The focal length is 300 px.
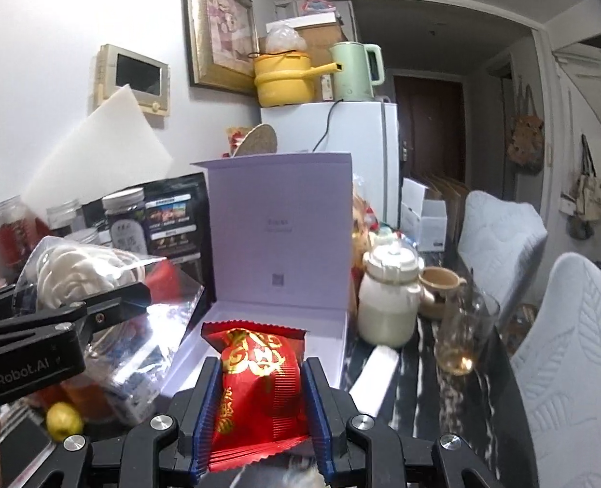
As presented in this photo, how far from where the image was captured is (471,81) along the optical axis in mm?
2781

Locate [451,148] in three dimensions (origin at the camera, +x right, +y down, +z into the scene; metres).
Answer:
(1.941, -1.268, 3.325)

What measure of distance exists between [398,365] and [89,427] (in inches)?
17.89

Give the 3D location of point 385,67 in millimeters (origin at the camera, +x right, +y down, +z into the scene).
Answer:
(1149, -2287, 3239)

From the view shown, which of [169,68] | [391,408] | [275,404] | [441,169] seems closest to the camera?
[275,404]

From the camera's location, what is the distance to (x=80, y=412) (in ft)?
0.848

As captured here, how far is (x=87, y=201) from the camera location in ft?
1.431

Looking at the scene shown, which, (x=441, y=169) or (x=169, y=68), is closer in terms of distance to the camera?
(x=169, y=68)

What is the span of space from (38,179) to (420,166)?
3878mm

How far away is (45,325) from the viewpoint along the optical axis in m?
0.083

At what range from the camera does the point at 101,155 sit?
465 millimetres

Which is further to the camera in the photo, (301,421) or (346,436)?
(301,421)

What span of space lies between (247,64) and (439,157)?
3.147 m

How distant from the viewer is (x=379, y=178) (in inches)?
41.04

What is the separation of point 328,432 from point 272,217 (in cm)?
38.5

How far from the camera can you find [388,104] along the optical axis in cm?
94.7

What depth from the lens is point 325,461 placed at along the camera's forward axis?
6.1cm

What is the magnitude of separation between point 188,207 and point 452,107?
381.8 cm

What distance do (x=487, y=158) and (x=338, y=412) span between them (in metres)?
3.588

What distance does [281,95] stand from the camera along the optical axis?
3.257 feet

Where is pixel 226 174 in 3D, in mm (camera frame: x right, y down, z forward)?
(-111, -109, 440)

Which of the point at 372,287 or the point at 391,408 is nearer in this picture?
the point at 391,408

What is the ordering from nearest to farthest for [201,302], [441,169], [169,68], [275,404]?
[275,404] → [201,302] → [169,68] → [441,169]
